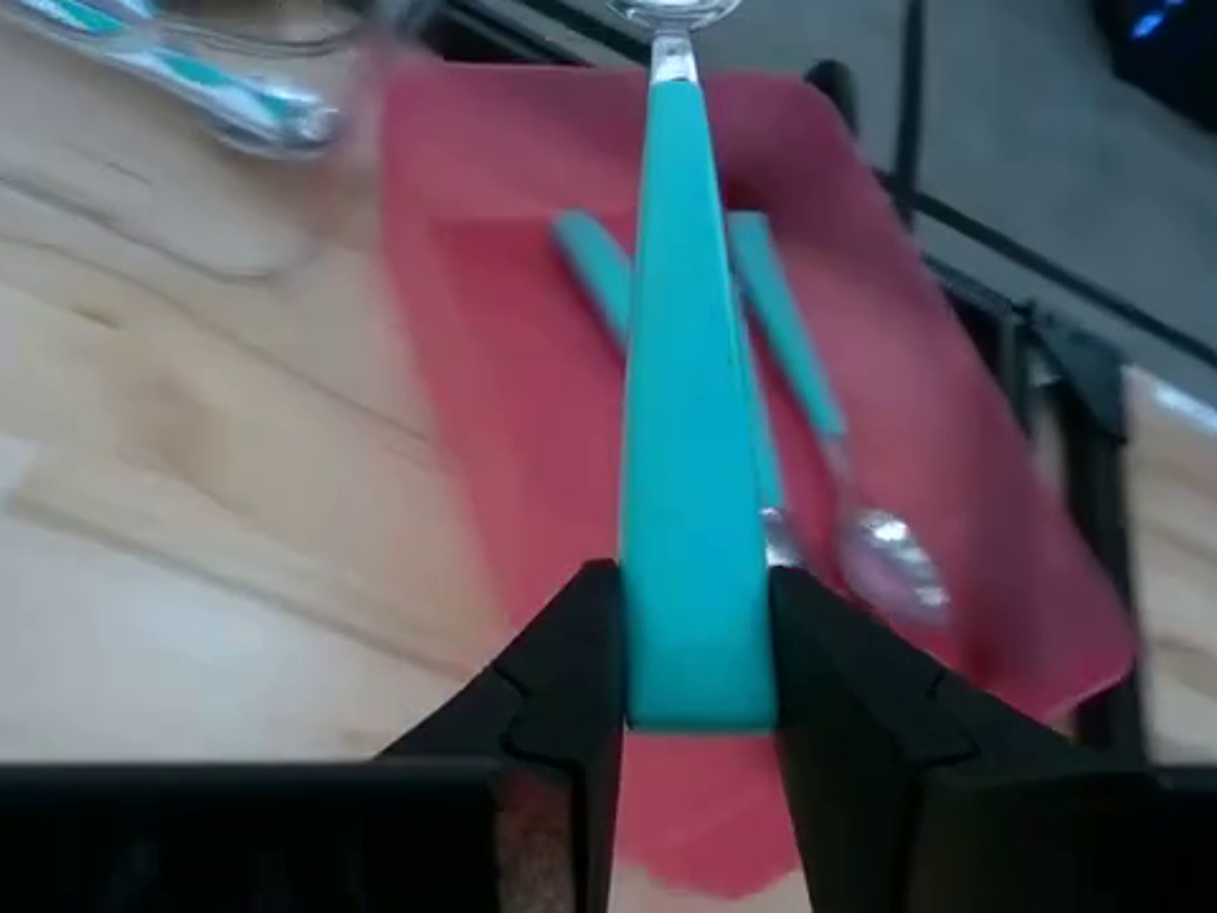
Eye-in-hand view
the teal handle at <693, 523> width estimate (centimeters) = 1.7
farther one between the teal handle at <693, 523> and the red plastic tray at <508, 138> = red plastic tray
